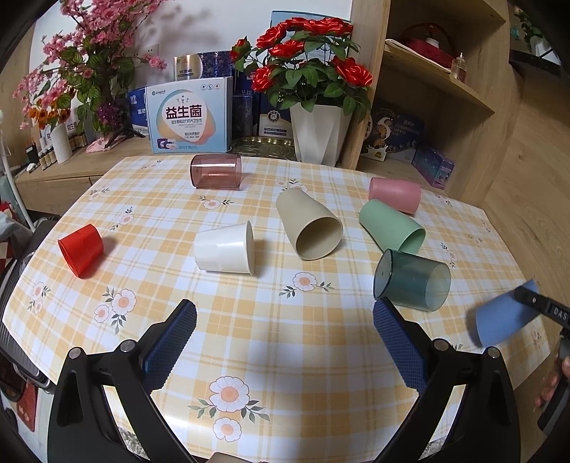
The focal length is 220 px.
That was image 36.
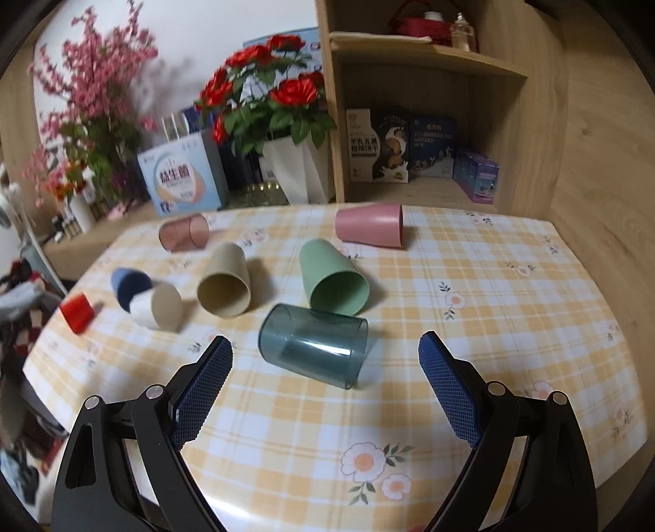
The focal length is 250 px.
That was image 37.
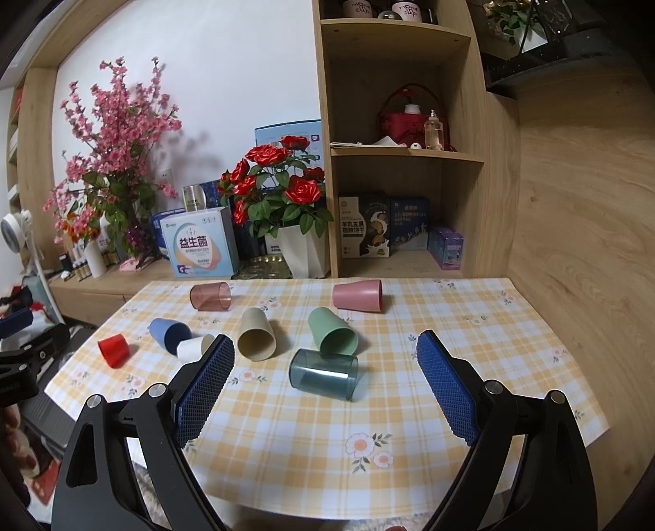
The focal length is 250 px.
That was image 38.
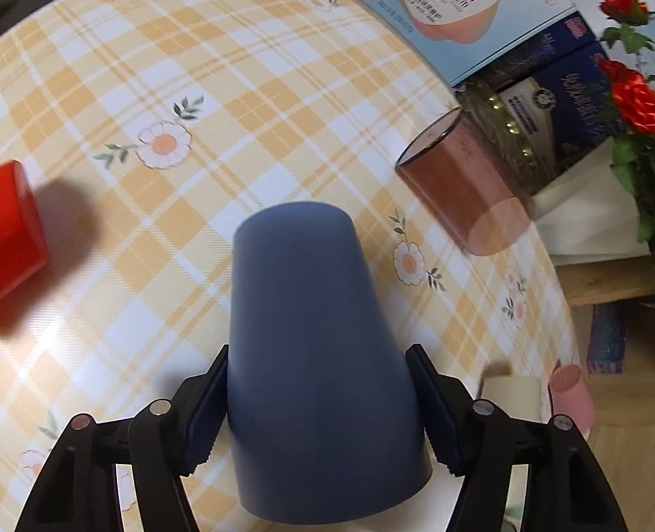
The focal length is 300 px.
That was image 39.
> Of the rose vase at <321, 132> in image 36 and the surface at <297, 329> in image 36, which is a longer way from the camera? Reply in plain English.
When the rose vase at <321, 132> in image 36 and the surface at <297, 329> in image 36 are compared by camera distance, the farther is the rose vase at <321, 132> in image 36.
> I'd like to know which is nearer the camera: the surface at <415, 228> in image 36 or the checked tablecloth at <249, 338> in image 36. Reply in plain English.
Measured from the camera, the closer of the surface at <415, 228> in image 36 and the checked tablecloth at <249, 338> in image 36 is the checked tablecloth at <249, 338> in image 36.
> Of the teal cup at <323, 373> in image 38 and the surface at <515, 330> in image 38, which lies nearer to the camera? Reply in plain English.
Of the teal cup at <323, 373> in image 38 and the surface at <515, 330> in image 38, the lower depth value goes to the teal cup at <323, 373> in image 38.
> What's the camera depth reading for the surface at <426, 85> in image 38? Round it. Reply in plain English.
The scene depth at the surface at <426, 85> in image 38 is 69 cm.
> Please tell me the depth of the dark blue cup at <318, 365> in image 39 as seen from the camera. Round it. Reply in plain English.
The distance from the camera to the dark blue cup at <318, 365> in image 39 comes out to 8 cm.
